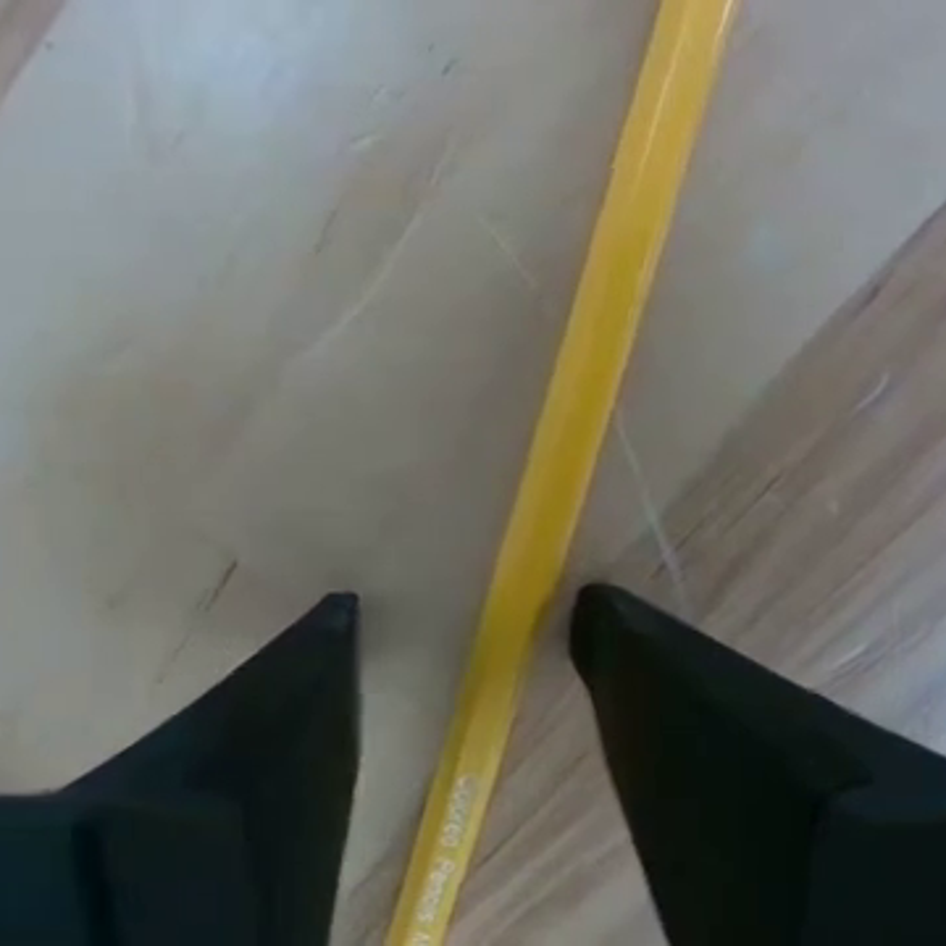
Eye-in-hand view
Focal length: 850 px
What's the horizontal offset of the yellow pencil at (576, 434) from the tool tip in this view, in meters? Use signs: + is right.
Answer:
+0.011
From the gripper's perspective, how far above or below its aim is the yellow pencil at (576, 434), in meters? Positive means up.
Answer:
+0.026
